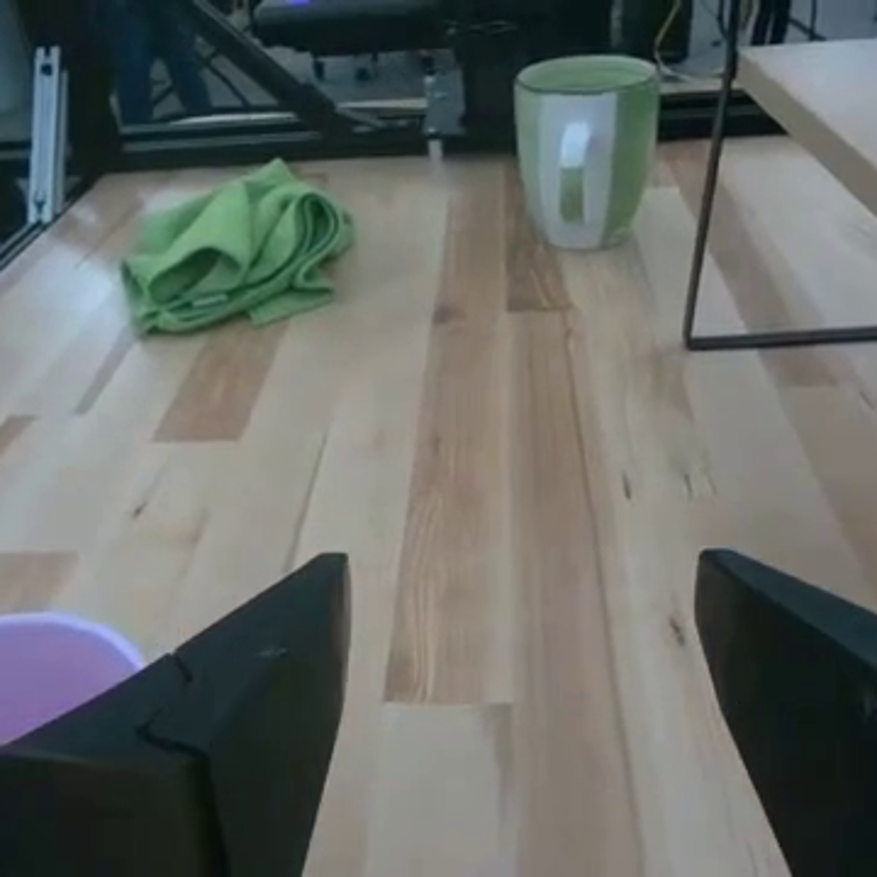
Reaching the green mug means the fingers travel 6.9cm right, 8.4cm up and 39.5cm forward.
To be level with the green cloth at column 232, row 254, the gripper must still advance 38.2cm.
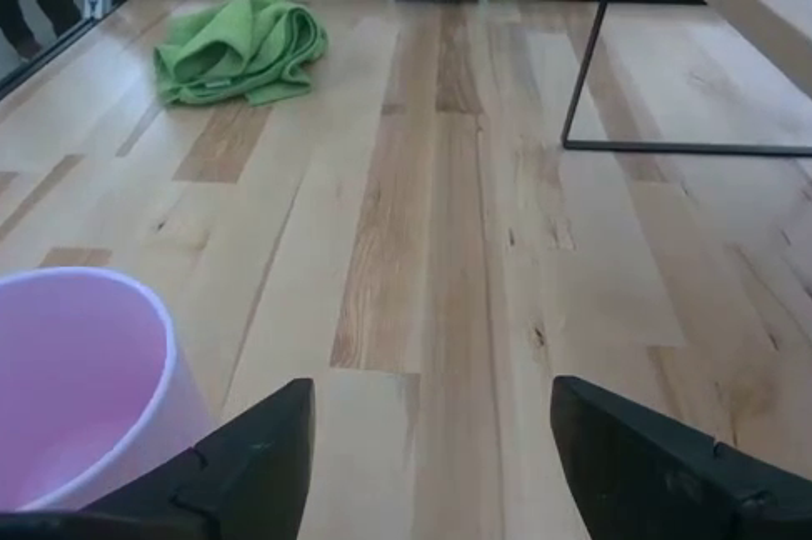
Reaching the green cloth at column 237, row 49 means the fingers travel 12.5cm left, 9.5cm up and 37.4cm forward.
